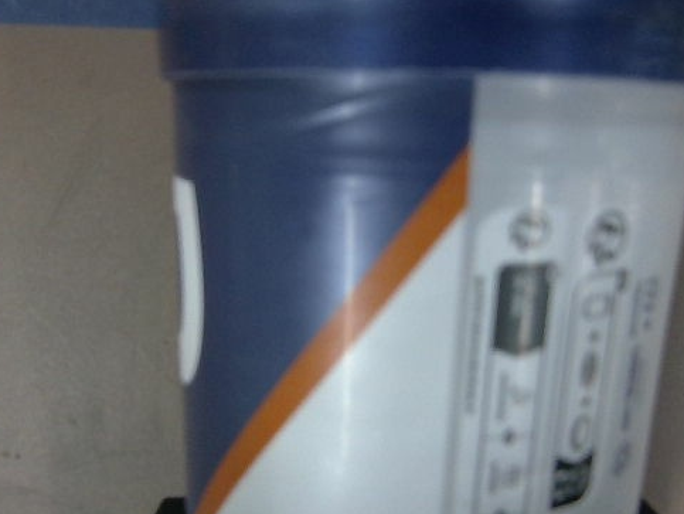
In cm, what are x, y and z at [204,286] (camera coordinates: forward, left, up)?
(8.3, 1.7, -0.4)

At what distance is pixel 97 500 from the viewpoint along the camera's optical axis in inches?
6.24

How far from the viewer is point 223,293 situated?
0.265ft

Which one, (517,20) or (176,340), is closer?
(517,20)

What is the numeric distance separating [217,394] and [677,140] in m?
0.063

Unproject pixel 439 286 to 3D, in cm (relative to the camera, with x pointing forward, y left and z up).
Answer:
(7.0, -1.0, -0.3)

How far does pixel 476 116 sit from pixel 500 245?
1.4 cm

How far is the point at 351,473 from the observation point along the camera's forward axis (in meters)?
0.076

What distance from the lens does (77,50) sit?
0.136 meters

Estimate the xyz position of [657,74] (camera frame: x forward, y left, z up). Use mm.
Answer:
(71, -34, 20)

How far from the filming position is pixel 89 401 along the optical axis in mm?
153

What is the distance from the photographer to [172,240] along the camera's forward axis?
0.144 m

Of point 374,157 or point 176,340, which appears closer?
point 374,157

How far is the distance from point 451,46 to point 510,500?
5.1cm

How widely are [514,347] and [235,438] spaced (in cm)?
3.6

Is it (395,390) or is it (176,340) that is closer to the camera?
(395,390)

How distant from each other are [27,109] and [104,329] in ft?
0.163

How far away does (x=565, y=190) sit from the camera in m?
0.069

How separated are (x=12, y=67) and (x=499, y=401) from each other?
0.394 ft

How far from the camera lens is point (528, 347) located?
7.2 cm

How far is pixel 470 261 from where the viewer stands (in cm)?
6.9
